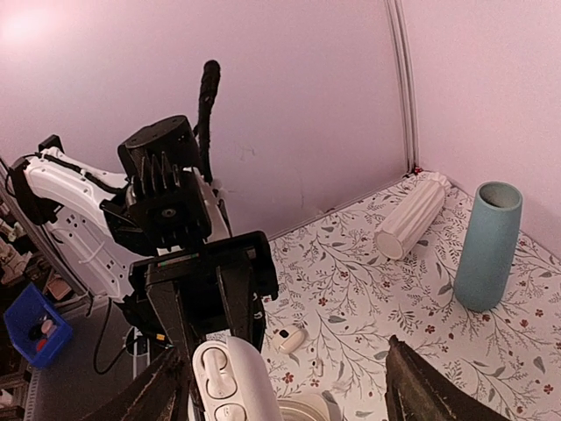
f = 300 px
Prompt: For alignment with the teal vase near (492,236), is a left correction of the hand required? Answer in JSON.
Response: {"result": false}

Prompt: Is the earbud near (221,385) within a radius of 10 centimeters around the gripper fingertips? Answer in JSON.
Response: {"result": true}

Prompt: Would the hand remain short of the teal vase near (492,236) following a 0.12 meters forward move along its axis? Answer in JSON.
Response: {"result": true}

